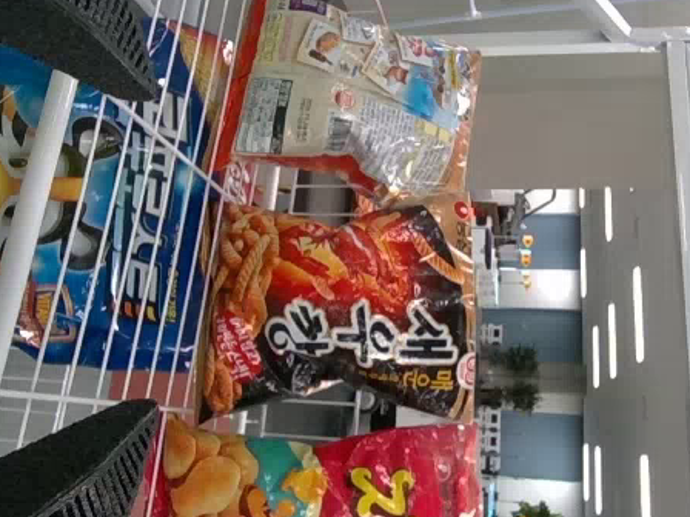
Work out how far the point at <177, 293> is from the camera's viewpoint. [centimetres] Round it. 47 cm
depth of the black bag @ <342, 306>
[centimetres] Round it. 41 cm
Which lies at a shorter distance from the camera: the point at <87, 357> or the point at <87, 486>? the point at <87, 486>
